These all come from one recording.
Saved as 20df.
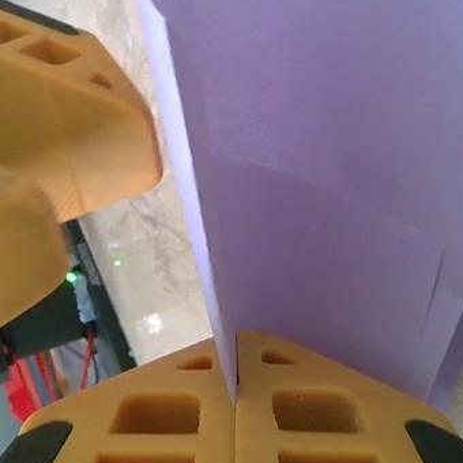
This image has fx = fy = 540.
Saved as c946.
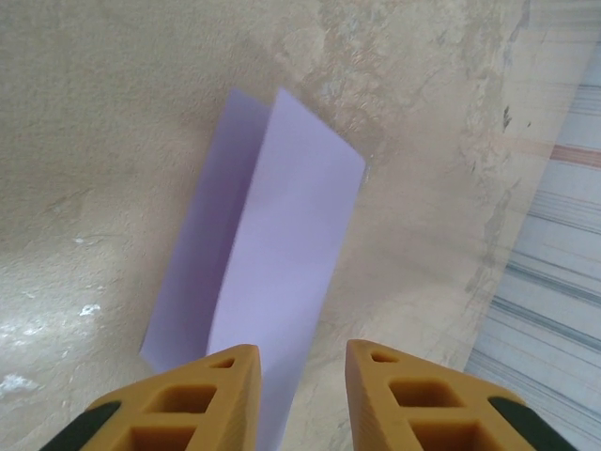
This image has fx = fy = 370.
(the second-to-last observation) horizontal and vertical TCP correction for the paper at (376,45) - right 21 mm, up 52 mm
